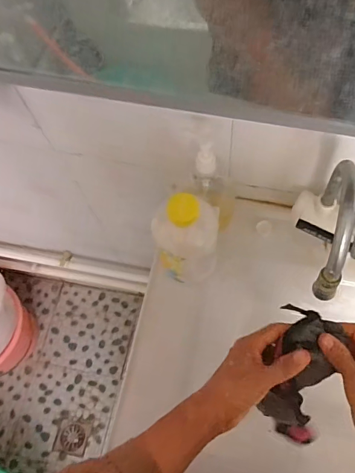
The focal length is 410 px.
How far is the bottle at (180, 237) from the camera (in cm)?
58.6
